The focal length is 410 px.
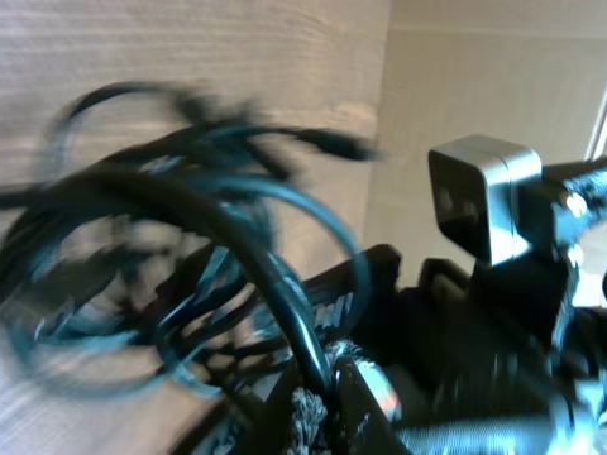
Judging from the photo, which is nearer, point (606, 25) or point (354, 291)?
point (354, 291)

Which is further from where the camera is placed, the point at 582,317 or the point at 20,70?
the point at 20,70

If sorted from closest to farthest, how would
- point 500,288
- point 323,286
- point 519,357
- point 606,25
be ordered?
point 519,357, point 500,288, point 323,286, point 606,25

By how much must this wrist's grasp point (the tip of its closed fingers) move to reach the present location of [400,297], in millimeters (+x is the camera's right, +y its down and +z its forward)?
(43, 0, 104)

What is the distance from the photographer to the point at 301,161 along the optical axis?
0.619 m

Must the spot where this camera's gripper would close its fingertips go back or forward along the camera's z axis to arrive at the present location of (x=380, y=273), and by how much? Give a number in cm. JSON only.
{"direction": "forward", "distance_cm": 10.5}

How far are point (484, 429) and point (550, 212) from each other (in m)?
0.071

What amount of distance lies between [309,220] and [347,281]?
49.5 cm

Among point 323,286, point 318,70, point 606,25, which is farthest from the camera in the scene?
point 606,25

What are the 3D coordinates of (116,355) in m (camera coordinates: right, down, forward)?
(-0.166, 0.114, 0.375)

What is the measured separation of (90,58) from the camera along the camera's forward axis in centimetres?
29.4

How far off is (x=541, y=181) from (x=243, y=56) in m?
0.379

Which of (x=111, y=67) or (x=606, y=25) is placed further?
(x=606, y=25)

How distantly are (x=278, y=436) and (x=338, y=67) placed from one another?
676 mm

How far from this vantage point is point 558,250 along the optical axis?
0.137 m

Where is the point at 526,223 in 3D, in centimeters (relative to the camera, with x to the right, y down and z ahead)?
(7.8, -0.2, 13.9)

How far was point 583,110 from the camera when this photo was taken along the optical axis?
73.3 cm

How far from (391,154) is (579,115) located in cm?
37.7

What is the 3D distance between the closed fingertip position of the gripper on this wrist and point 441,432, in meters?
0.041

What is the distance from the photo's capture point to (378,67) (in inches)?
33.26

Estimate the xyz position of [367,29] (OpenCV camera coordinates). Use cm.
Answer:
(11.7, -36.2, 74.2)

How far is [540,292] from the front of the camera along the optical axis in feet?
0.492

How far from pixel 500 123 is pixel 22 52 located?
31.47 inches

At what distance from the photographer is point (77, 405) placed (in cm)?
34.9

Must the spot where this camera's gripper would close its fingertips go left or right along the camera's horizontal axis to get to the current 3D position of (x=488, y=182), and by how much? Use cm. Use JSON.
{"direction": "right", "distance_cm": 6.0}

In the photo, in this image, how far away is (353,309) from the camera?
19.7 cm

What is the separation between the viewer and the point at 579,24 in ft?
2.296
